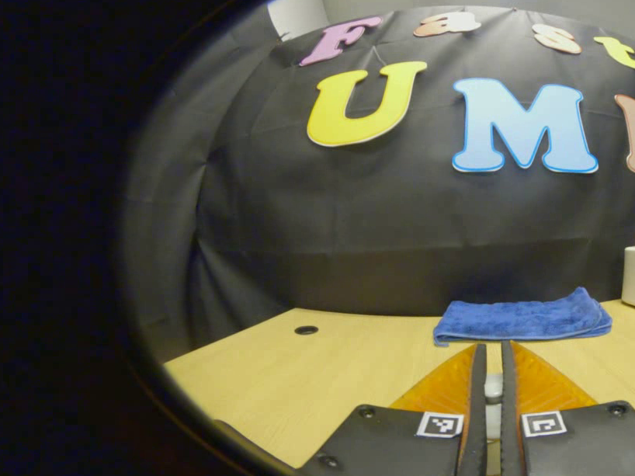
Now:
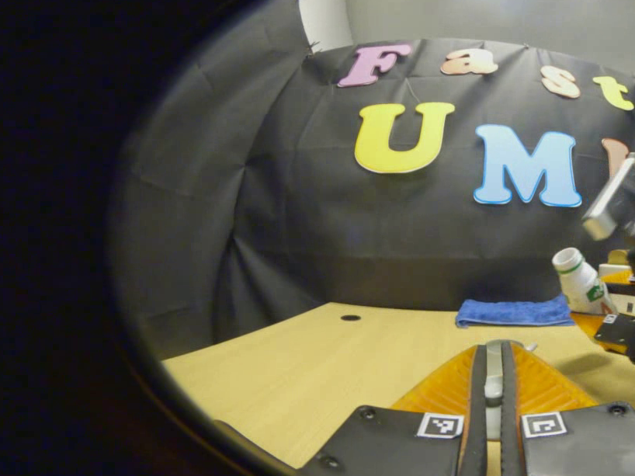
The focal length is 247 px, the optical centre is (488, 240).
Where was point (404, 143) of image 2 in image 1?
[364, 108]
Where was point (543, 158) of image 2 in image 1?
[544, 113]
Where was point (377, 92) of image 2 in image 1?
[340, 64]
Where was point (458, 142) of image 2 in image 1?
[431, 102]
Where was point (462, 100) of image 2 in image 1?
[437, 58]
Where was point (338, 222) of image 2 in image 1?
[291, 211]
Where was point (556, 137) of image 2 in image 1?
[559, 90]
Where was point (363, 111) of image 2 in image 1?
[321, 83]
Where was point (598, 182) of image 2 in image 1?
[616, 144]
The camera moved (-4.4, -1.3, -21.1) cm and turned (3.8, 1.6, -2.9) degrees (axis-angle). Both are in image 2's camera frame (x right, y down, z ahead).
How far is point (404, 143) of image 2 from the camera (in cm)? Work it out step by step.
Match in image 1: (364, 108)
Lens distortion: too large to triangulate
Estimated depth ≈ 76.5 cm
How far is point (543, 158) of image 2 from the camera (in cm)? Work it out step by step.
Match in image 1: (544, 113)
Lens distortion: too large to triangulate
Estimated depth ≈ 83.7 cm
